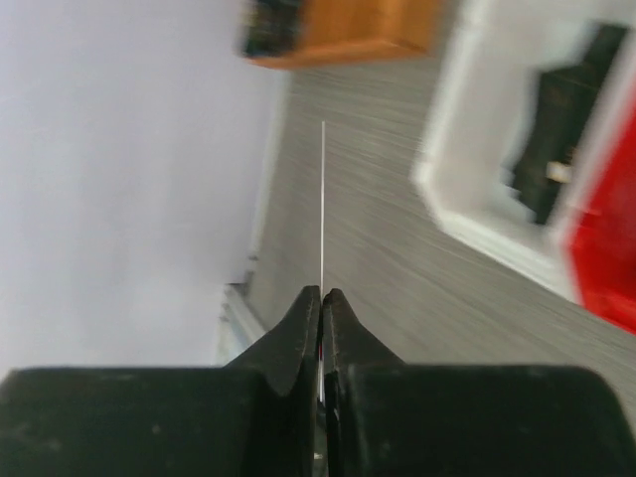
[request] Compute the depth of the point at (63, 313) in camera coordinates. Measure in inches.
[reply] 28.2in.
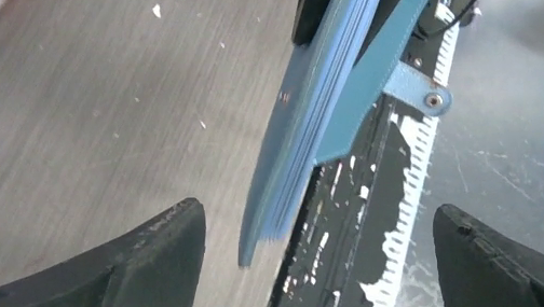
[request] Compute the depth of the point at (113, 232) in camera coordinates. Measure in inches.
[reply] 14.7in.
